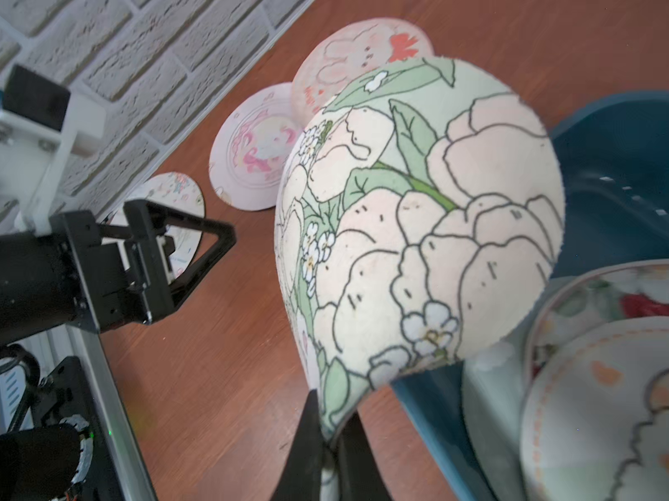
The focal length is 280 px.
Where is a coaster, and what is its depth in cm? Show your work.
Location: (254, 141)
Endpoints: (232, 205), (275, 85)
Apparent size = √((275 − 232)² + (205 − 85)²) = 127 px
Physical size ≈ 16.1 cm
Distance from the camera = focal length × physical size / apparent size = 280 × 16.1 / 127 = 35.5 cm
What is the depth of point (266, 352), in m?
0.271
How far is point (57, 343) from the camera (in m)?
0.346
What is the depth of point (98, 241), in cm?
16.5
